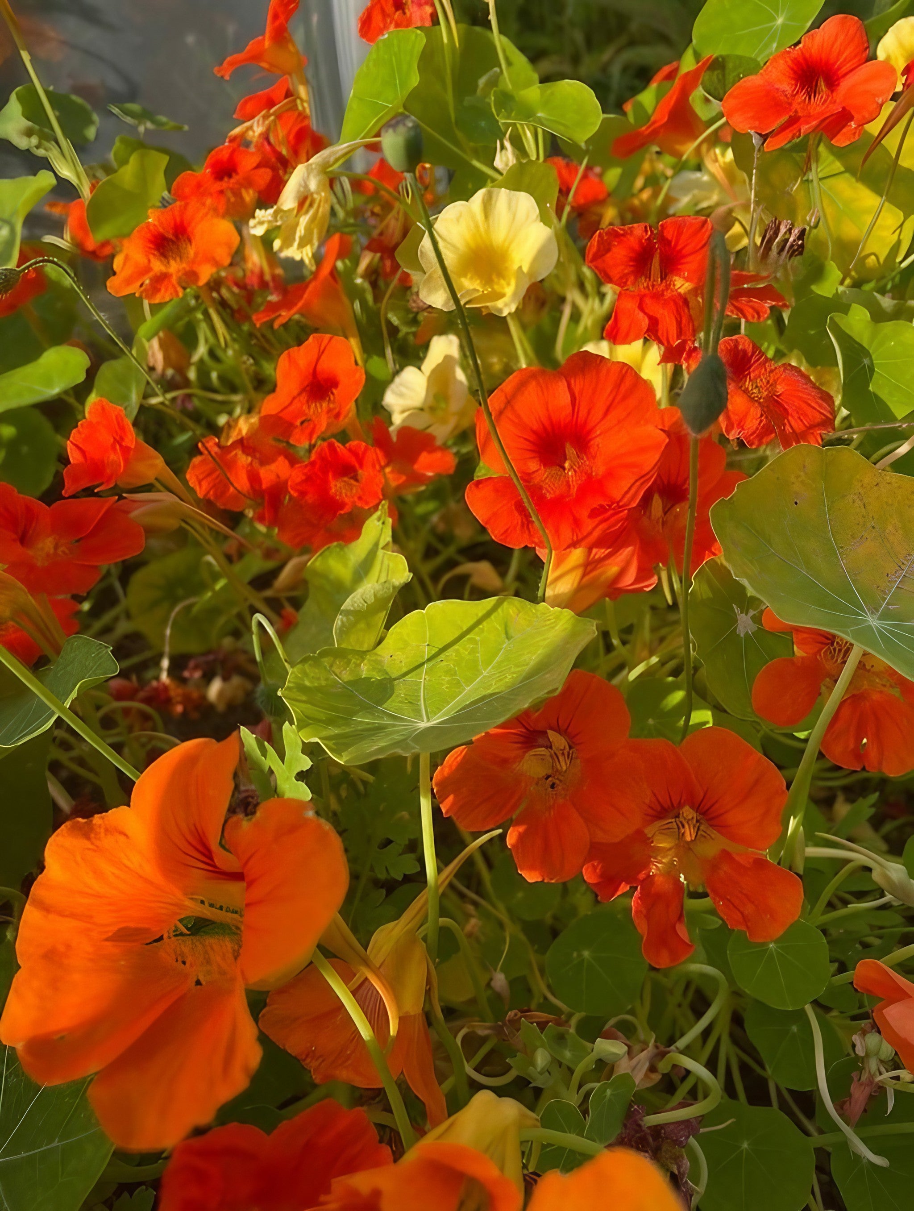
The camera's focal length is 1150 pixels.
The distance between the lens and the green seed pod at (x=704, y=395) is 0.222m.
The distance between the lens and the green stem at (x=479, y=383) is 0.261m.
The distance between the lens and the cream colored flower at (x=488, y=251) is 0.364m.
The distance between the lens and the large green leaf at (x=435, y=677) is 0.280m.
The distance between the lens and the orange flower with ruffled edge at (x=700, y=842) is 0.271m.
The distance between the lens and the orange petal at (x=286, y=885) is 0.215m.
